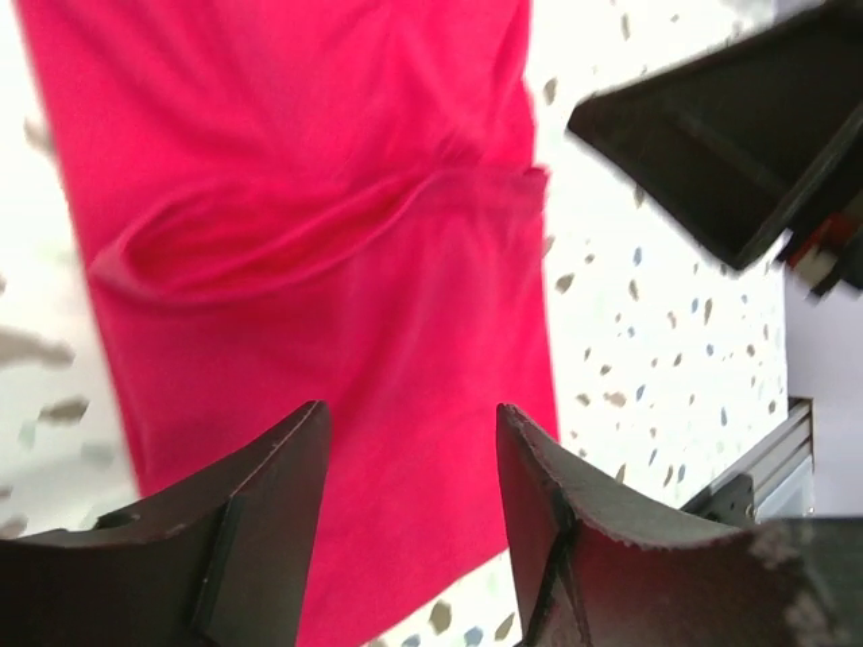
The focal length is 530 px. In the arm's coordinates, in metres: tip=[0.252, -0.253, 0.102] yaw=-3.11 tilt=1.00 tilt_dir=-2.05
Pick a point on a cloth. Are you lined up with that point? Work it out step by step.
Cloth: at (310, 310)
Going straight down, the gripper lands at: (294, 384)
Error right in the image: about 0.005 m
Error up in the image: about 0.031 m
Image right, in the arm's axes = (cos(yaw), sin(yaw)) = (cos(-3.11), sin(-3.11)) = (-1.000, -0.032)
Image up, in the arm's axes = (-sin(yaw), cos(yaw)) = (0.032, -1.000)
Move = error right * image right + error up * image up = 0.005 * (-1.000, -0.032) + 0.031 * (0.032, -1.000) = (-0.004, -0.031) m
Target = tip + move = (0.252, -0.253) + (-0.004, -0.031) = (0.248, -0.284) m
Length of the move = sqrt((-0.004)^2 + (-0.031)^2) = 0.031 m
Lined up (within 0.02 m)? 0.031 >= 0.02, so no
